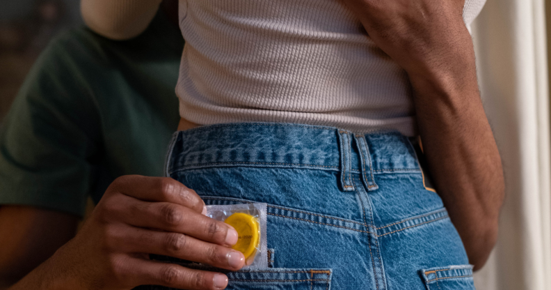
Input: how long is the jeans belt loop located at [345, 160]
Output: ~2.3 in.
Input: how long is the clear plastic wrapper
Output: ~2.6 in.
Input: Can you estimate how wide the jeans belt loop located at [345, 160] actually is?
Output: ~0.4 in.
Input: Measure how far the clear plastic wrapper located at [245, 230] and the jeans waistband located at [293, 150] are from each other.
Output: ~3.4 in.
